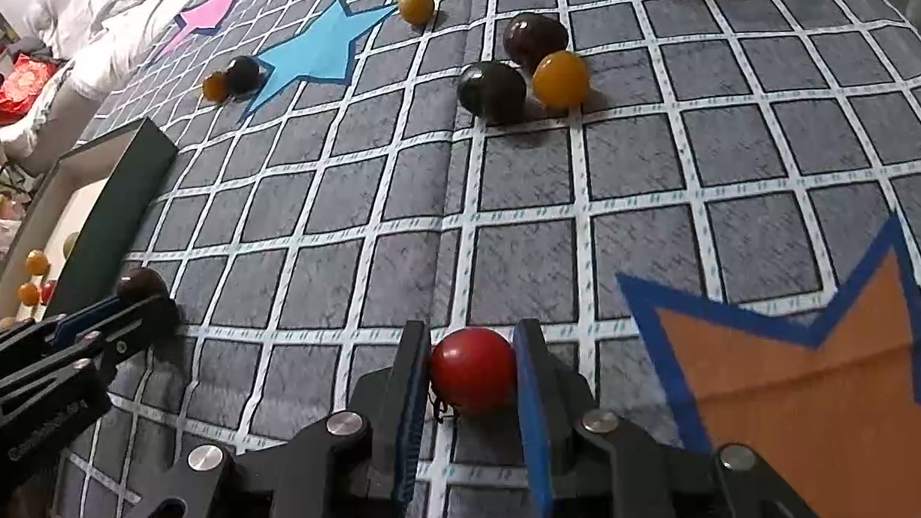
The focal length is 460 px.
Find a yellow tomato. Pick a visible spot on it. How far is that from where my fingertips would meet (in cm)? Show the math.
Where the fingertips would meet: pixel (472, 348), depth ~ 12.9 cm
Yellow tomato: pixel (560, 79), depth ~ 17.1 cm
Ahead = object depth - fingertip depth = 17.1 - 12.9 = 4.2 cm
Right of the fingertips ~ 3.4 cm
Down from the fingertips ~ -9.1 cm
Straight-line distance = sqrt(ahead**2 + right**2 + down**2) = sqrt(4.2**2 + 3.4**2 + (-9.1)**2) = 10.6 cm
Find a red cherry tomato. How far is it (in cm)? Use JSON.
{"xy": [472, 368], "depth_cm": 10.8}
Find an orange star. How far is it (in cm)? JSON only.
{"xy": [819, 398], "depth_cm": 9.3}
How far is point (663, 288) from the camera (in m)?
0.13
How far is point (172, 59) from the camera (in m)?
0.43
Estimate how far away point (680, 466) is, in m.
0.06
